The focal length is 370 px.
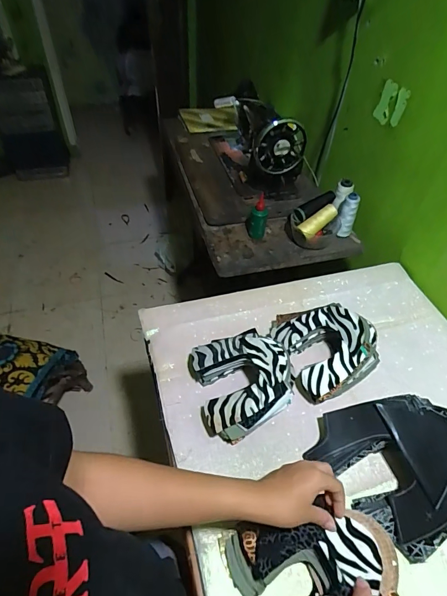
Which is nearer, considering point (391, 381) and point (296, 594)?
point (296, 594)

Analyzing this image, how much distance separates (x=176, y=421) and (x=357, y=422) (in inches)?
11.15

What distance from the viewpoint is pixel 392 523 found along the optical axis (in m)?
0.49

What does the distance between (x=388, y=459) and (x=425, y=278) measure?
1.466 ft

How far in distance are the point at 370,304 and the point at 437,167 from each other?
311mm

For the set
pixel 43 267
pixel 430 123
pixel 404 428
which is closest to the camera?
pixel 404 428

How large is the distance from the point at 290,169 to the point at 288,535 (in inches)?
32.04

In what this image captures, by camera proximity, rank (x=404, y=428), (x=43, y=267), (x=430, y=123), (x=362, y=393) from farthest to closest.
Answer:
(x=43, y=267), (x=430, y=123), (x=362, y=393), (x=404, y=428)

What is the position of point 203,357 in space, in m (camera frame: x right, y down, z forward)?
(-0.033, 0.102, 0.625)

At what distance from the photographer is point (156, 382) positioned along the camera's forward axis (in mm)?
637

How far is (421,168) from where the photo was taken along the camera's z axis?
0.80 metres

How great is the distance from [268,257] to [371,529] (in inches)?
23.11

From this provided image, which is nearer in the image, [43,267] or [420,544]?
[420,544]

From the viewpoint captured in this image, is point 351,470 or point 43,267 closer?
point 351,470

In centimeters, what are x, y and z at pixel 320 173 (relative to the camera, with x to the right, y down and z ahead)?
(29.4, -37.8, 110.9)

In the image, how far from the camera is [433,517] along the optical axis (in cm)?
46.6

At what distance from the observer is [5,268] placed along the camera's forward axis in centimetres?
177.4

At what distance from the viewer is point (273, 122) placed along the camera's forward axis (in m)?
0.84

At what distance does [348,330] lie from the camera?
25.30 inches

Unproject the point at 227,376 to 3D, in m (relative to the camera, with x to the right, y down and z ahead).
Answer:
(0.007, 0.141, 0.658)

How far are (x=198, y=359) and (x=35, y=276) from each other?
143.1 centimetres

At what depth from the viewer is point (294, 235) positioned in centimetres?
91.5

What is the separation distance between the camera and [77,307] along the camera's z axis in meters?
1.65
